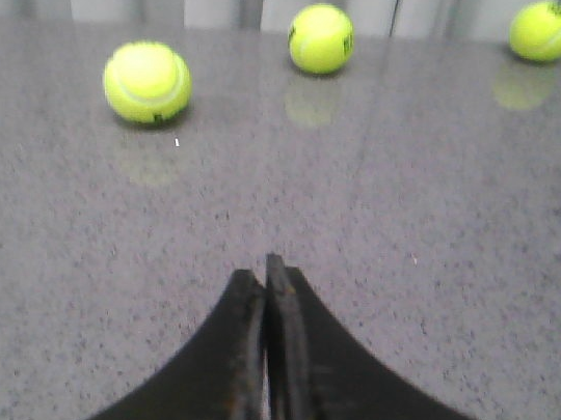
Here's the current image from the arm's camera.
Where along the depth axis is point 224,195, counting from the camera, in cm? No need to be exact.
35 cm
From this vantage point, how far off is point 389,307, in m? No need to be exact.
0.28 m
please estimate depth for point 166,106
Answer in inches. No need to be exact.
15 in
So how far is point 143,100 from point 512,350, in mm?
290 mm
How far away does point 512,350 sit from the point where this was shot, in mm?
268 mm
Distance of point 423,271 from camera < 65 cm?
yes
